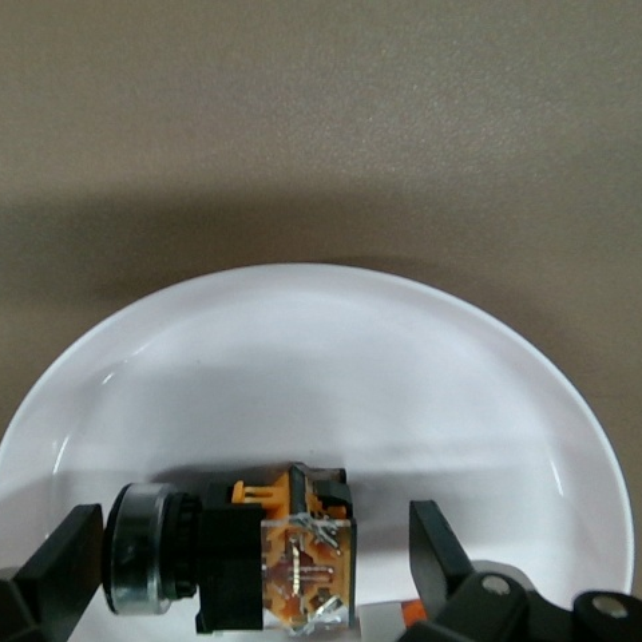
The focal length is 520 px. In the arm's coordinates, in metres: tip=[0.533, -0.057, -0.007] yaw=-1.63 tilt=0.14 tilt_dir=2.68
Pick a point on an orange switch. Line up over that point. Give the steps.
Orange switch: at (241, 562)
Going straight down, the gripper lands at: (256, 511)
Offset right in the image ~ -0.001 m
Offset up in the image ~ 0.004 m
Image right, in the arm's axes = (cos(yaw), sin(yaw)) = (cos(-1.63), sin(-1.63)) = (-0.059, -0.998)
Image up, in the arm's axes = (-sin(yaw), cos(yaw)) = (0.998, -0.059)
Move = offset right * image right + offset up * image up = -0.001 * (-0.059, -0.998) + 0.004 * (0.998, -0.059) = (0.004, 0.001) m
Goal = tip + move = (0.533, -0.057) + (0.004, 0.001) = (0.537, -0.056) m
Distance to move = sqrt(0.004**2 + 0.001**2) = 0.004 m
Lined up before moving (within 0.02 m)? 0.004 < 0.02, so yes
